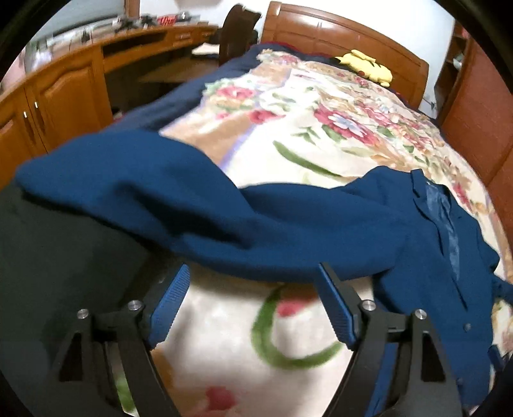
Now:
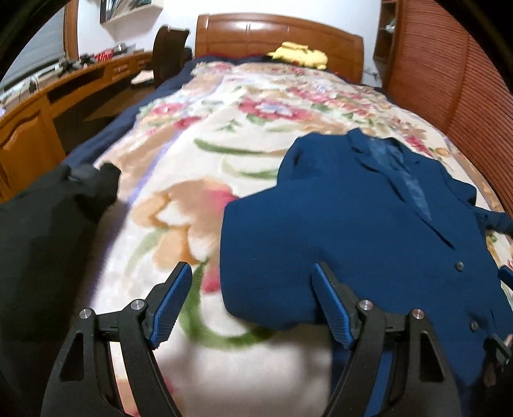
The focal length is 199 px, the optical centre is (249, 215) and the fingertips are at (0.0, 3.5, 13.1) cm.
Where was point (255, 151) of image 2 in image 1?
[334, 173]
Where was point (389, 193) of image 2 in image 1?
[435, 245]
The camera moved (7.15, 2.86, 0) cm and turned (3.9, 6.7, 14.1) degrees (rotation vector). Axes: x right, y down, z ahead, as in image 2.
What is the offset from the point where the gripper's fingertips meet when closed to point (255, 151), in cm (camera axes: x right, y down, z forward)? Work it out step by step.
Same point in image 1: (334, 173)
Lens distortion: too large to triangulate
Depth by eye ≈ 30.6 cm
Right of the camera ≈ 0.9 cm
Down from the camera ≈ -10.2 cm
Offset = (right, down, depth) - fingertips = (0.9, -10.2, 30.6) - (0.0, 3.5, 13.1) = (0.9, -13.7, 17.5) cm
Would closing now pinch that exact spot? no
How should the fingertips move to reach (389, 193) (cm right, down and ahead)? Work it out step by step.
Same point in image 1: (435, 245)
Lens distortion: large, but it mostly cancels out here
With the camera's turn undone = (435, 245) rotated by (-3.9, -6.7, -14.1) degrees = (399, 216)
Shift in y = 216 - 193 = 23 px
Pixels from centre = 216 - 215 = 1 px
Depth = (focal length * move down - pixels from centre * move ahead) / shift = (199 * 2.86 - 1 * 0) / 23 = (569.14 - 0) / 23 = 569.14 / 23 = 24.7 cm
Right of the camera ≈ 21.4 cm
Down from the camera ≈ -3.3 cm
Offset = (right, down, depth) - fingertips = (21.4, -3.3, 24.7) - (0.0, 3.5, 13.1) = (21.4, -6.8, 11.6) cm
Would closing now pinch that exact spot? no
